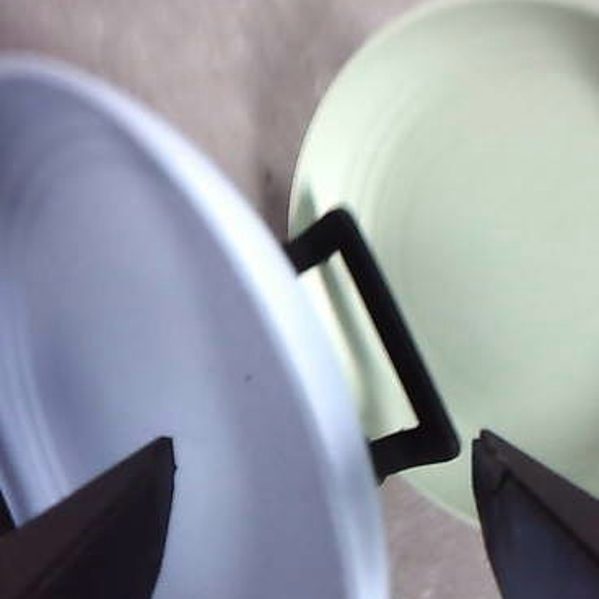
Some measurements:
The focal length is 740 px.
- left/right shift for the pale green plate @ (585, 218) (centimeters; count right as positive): 8.5
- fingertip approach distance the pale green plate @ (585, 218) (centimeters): 13.5
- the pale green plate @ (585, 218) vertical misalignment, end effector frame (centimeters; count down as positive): -1.3
